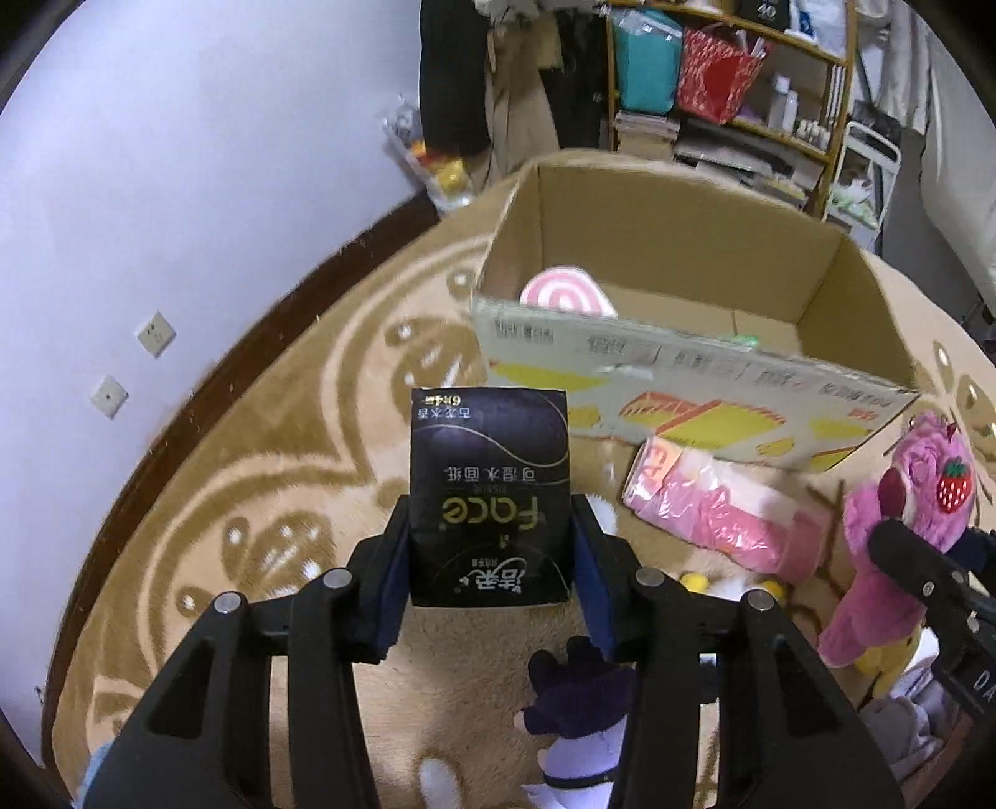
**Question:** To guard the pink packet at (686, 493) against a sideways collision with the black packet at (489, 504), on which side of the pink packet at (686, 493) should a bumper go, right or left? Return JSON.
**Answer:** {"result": "left"}

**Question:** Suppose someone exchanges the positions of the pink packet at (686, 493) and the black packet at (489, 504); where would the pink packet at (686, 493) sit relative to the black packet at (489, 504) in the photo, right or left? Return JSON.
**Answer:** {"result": "left"}

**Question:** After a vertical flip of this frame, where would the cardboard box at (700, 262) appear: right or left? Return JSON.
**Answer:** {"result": "right"}

